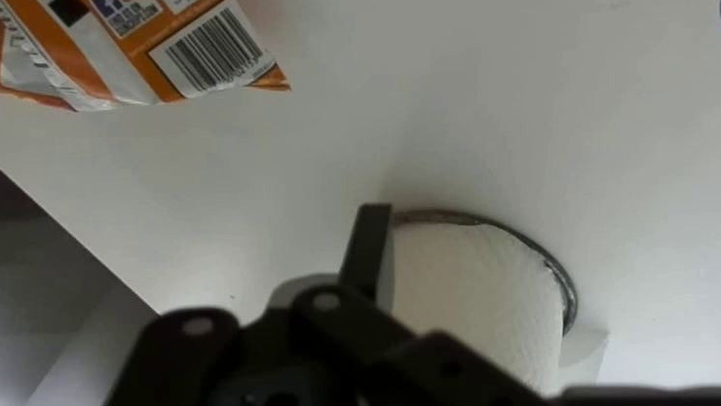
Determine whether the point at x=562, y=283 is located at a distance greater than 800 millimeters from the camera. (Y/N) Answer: N
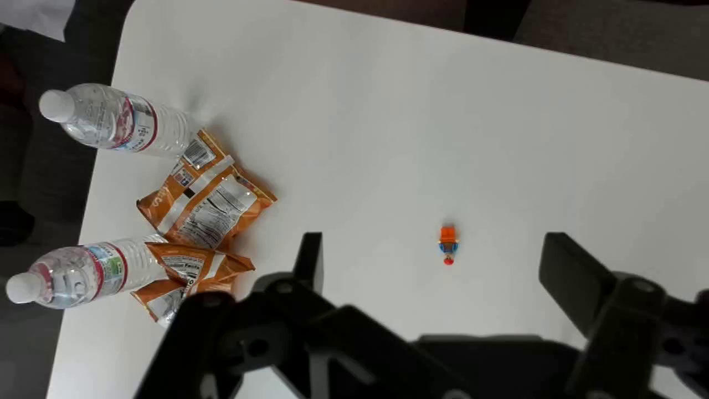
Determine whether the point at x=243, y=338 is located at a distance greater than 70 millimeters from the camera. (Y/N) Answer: Y
